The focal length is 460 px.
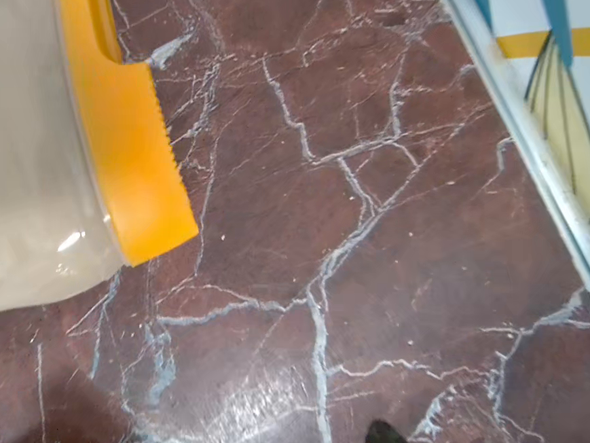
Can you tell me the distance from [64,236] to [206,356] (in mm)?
99

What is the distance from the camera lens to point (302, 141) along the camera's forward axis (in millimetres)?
234

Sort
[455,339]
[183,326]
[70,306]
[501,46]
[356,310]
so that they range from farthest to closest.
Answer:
[501,46] > [455,339] > [356,310] > [183,326] > [70,306]

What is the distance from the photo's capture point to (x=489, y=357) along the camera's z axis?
0.914ft

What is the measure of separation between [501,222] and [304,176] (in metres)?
0.108

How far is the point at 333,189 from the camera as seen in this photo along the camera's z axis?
9.50 inches

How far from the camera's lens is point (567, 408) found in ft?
0.974

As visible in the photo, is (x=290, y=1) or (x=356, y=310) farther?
(x=356, y=310)

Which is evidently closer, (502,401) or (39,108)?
(39,108)

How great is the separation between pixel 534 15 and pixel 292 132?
0.163 metres

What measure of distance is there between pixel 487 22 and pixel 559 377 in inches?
7.68

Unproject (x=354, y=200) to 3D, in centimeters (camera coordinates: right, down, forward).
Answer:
(2.6, -1.0, 24.6)

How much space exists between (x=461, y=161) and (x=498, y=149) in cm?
2.2

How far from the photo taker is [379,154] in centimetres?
24.9

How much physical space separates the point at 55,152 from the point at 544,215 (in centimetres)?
25.1

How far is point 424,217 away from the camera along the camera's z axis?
0.854 feet

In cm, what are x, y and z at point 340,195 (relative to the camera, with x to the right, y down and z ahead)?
(2.0, -1.3, 24.3)

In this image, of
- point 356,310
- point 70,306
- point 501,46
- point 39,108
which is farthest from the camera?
point 501,46

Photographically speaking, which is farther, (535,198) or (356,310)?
(535,198)

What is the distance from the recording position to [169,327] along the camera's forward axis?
215mm

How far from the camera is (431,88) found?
0.257 meters

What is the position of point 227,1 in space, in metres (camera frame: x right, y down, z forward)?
(-0.033, -0.099, 0.215)

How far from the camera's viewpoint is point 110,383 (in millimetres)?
206
